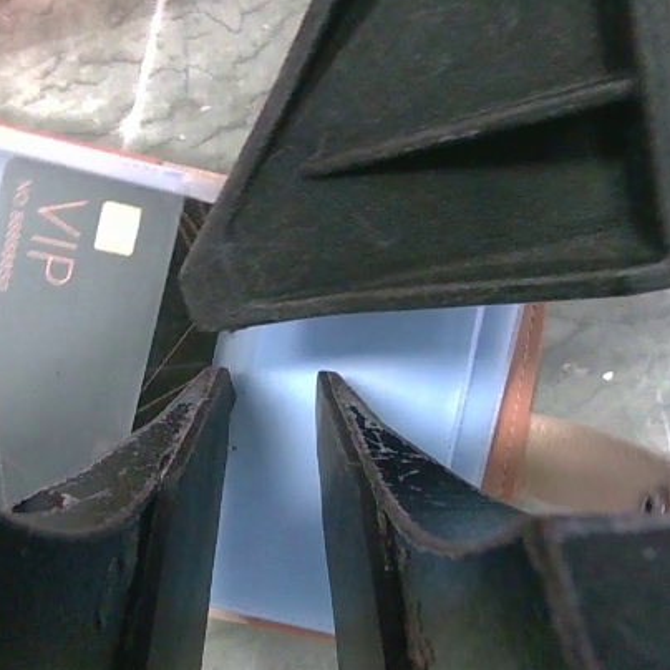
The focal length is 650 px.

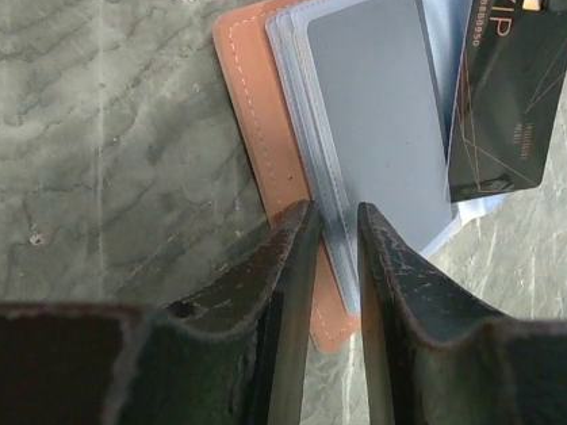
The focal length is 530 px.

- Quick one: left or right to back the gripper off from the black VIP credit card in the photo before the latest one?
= right
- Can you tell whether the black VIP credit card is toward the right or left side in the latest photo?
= right
